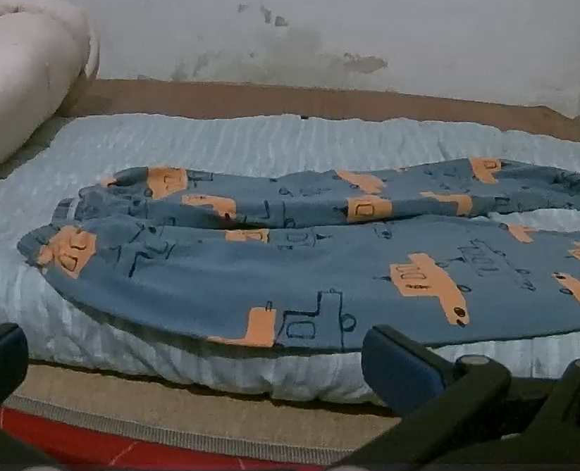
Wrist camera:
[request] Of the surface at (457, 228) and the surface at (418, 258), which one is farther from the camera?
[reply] the surface at (457, 228)
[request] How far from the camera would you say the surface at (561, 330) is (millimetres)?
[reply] 293 mm
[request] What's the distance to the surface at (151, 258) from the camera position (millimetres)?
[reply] 320 mm
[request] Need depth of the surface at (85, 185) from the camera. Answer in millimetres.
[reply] 539 mm
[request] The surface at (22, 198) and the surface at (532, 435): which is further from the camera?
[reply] the surface at (22, 198)
